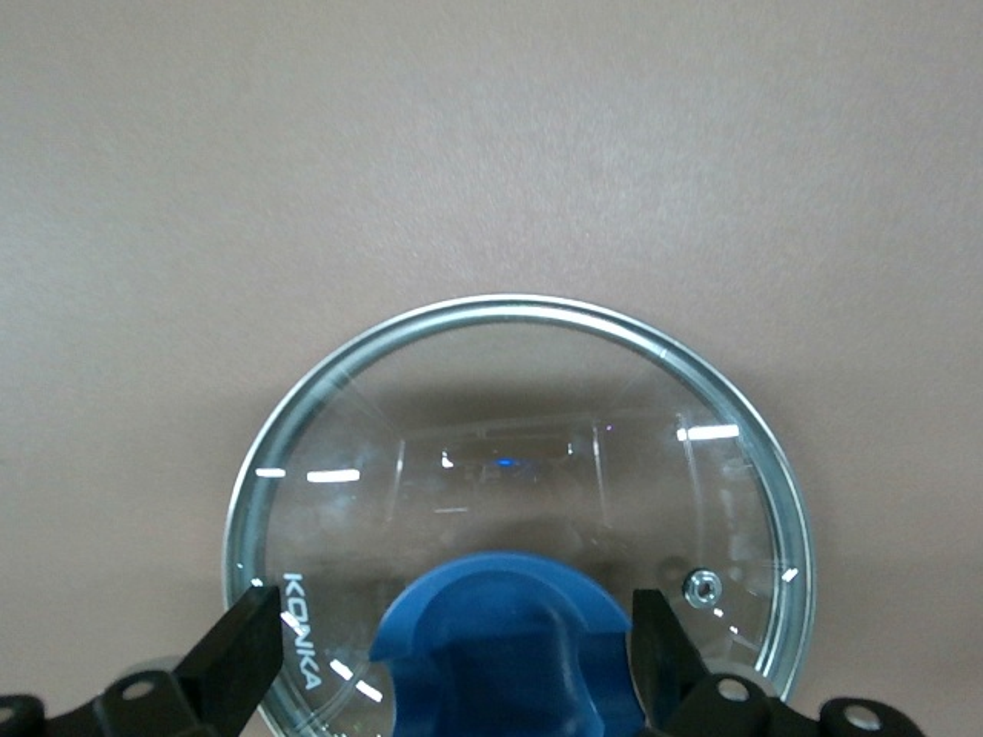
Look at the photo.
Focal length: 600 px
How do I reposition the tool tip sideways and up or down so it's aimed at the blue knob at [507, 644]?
13 millimetres to the right, 1 millimetre down
